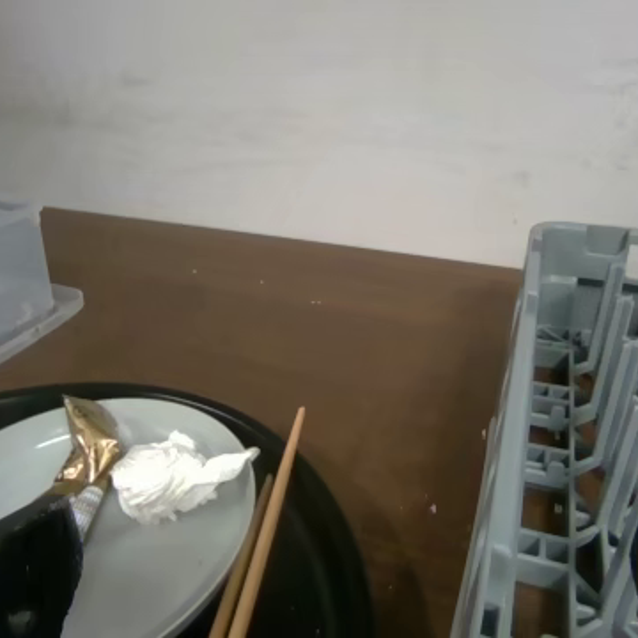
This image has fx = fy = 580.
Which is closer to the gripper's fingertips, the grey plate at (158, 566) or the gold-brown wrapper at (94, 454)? The grey plate.
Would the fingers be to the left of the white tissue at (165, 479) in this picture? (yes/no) No.
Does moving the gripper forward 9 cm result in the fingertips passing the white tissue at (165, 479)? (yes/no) No.
